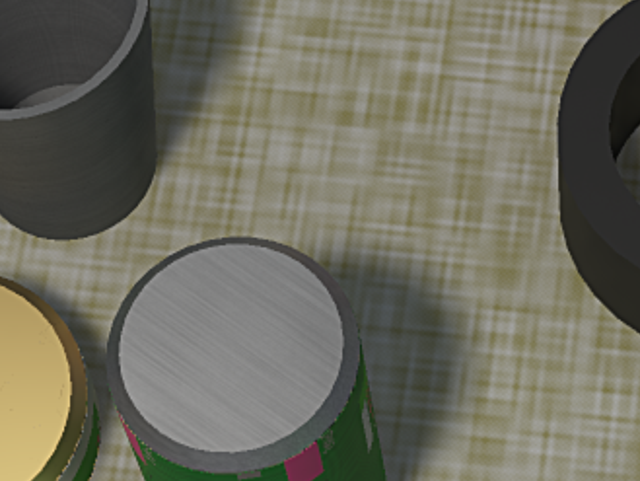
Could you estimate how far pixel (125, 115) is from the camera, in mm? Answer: The depth is 871 millimetres.
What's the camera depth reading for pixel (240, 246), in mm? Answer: I'd say 794 millimetres.
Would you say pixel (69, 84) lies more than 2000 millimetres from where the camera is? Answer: No
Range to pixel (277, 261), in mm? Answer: The camera is 791 millimetres from pixel (277, 261).
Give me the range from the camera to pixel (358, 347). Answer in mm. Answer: I'd say 783 millimetres.
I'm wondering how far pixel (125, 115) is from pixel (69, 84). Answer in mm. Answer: Estimated: 85 millimetres.
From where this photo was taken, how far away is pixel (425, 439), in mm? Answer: It's about 897 millimetres away.
